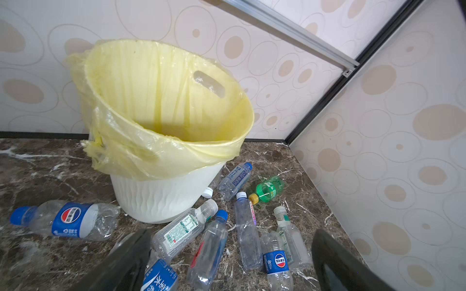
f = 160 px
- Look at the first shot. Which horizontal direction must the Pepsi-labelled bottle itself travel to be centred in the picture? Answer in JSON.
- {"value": "right"}
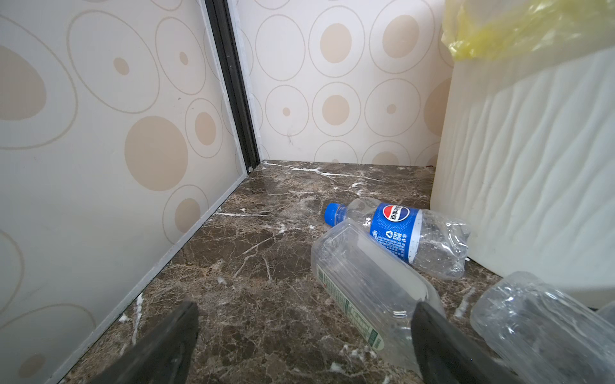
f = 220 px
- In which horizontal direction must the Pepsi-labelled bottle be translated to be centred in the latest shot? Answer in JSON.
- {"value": "left"}
